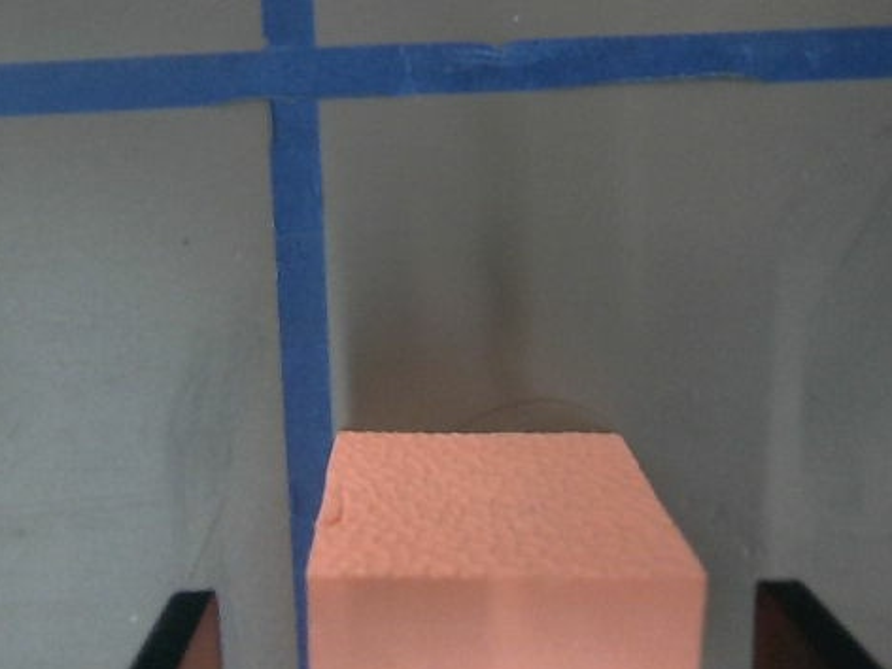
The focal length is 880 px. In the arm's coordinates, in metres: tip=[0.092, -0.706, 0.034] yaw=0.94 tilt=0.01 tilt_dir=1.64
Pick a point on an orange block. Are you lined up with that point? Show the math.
Orange block: pixel (496, 588)
Spot straight below the gripper: (481, 606)
Offset right in the image ≈ 0.000 m
Offset up in the image ≈ 0.019 m
Image right, in the arm's axes = (cos(yaw), sin(yaw)) = (cos(0.94), sin(0.94)) = (0.590, 0.808)
Image up, in the arm's axes = (-sin(yaw), cos(yaw)) = (-0.808, 0.590)
Move = offset right × image right + offset up × image up = 0.000 × (0.590, 0.808) + 0.019 × (-0.808, 0.590) = (-0.015, 0.011) m
Goal = tip + move = (0.092, -0.706) + (-0.015, 0.011) = (0.077, -0.695) m
Distance to move = √((-0.015)² + 0.011²) = 0.019 m
Lined up (within 0.02 m)? 0.019 < 0.02, so yes
